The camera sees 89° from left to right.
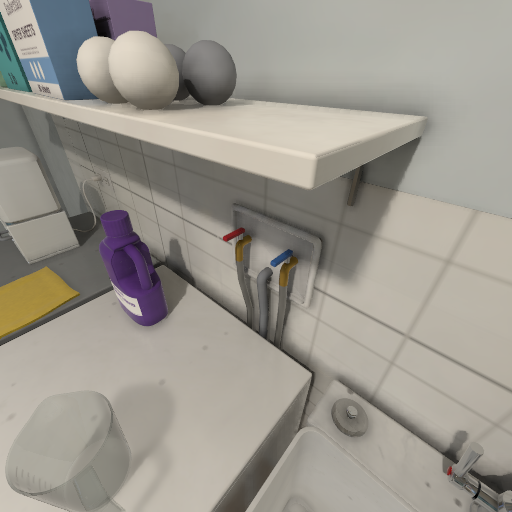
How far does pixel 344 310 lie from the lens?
476mm

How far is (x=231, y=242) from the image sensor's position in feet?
2.041

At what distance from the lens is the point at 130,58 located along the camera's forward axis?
23.6 cm

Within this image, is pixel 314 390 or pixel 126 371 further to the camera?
pixel 314 390

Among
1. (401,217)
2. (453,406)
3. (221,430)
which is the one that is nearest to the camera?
(401,217)

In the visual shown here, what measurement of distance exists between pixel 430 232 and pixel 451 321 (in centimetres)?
13.3

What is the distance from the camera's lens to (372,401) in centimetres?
52.9

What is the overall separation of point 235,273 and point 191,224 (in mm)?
187

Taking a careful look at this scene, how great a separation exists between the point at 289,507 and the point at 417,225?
0.711 metres

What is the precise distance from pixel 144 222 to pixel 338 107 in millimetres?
780

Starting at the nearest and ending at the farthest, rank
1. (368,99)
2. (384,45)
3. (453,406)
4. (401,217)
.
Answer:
(384,45)
(368,99)
(401,217)
(453,406)

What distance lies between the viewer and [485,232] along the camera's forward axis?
0.951 ft

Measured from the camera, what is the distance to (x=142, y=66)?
240 mm

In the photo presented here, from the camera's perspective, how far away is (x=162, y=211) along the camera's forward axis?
0.794 metres

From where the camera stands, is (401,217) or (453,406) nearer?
(401,217)

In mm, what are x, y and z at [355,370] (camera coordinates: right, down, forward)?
(202, 233, 524)

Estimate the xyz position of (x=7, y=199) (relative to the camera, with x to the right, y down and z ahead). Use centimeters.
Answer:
(-73.9, -16.8, 76.5)

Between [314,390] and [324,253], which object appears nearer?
[324,253]

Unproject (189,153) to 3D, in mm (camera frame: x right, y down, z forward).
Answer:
(-52, -80, 200)

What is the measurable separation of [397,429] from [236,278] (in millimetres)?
455

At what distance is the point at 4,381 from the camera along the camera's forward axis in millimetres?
546

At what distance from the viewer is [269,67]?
0.377m

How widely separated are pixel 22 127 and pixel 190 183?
1441mm
